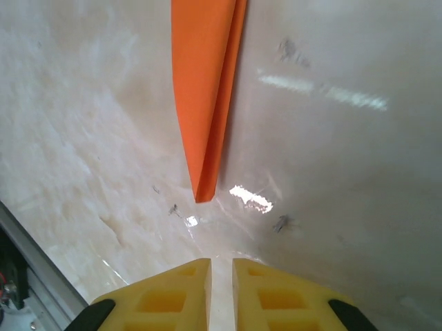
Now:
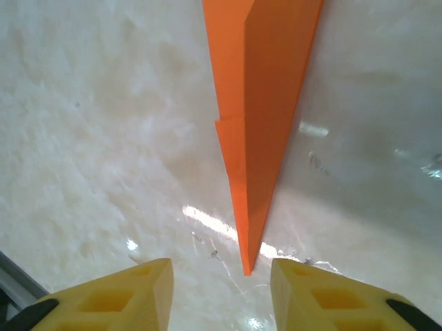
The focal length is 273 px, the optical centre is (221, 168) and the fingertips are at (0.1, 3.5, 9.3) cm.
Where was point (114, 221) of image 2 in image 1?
[83, 176]
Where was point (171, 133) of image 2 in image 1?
[117, 54]
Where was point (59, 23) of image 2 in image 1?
out of view
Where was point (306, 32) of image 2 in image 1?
out of view
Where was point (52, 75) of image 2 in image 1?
[18, 17]
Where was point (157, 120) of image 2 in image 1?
[103, 40]
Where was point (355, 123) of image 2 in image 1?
out of view
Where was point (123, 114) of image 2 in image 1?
[74, 43]
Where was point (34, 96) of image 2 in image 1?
[10, 48]
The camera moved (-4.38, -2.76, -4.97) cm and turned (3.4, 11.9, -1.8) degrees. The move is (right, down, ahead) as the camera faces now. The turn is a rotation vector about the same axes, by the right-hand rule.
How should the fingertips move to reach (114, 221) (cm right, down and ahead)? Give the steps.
In image 1: (83, 176)
Lens distortion: small
With the camera's turn undone = (83, 176) rotated by (-3.4, -11.9, 1.8) degrees = (1, 189)
Parallax in x = 1 − 114 = -113 px
Pixels from centre = 1 − 221 = -220 px
Depth = (focal length × move right − pixels from centre × move ahead) / parallax = (273 × (-4.38) − (-220) × (-4.97)) / (-113) = (-1195.74 − 1093.4) / (-113) = -2289.14 / (-113) = 20.3 cm
Right of the camera = (x − centre x) × depth / focal length = (114 − 221) × 20.3 / 273 = -8.0 cm
Down from the camera = (y − centre y) × depth / focal length = (221 − 168) × 20.3 / 273 = 3.9 cm
From the fingertips = (right, down, depth) − fingertips = (-8.0, 3.9, 20.3) − (0.1, 3.5, 9.3) = (-8.1, 0.4, 11.0) cm
Between the fingers? no
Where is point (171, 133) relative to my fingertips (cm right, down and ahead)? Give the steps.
In image 1: (117, 54)
Lens distortion: small
With the camera's turn undone = (117, 54) rotated by (-3.4, -11.9, 1.8) degrees = (53, 57)
Parallax in x = 53 − 171 = -118 px
Pixels from centre = 53 − 221 = -168 px
Depth = (focal length × move right − pixels from centre × move ahead) / parallax = (273 × (-4.38) − (-168) × (-4.97)) / (-118) = (-1195.74 − 834.96) / (-118) = -2030.7 / (-118) = 17.2 cm
Right of the camera = (x − centre x) × depth / focal length = (171 − 221) × 17.2 / 273 = -3.2 cm
Down from the camera = (y − centre y) × depth / focal length = (133 − 168) × 17.2 / 273 = -2.2 cm
From the fingertips = (right, down, depth) − fingertips = (-3.2, -2.2, 17.2) − (0.1, 3.5, 9.3) = (-3.3, -5.7, 7.9) cm
Between the fingers? no
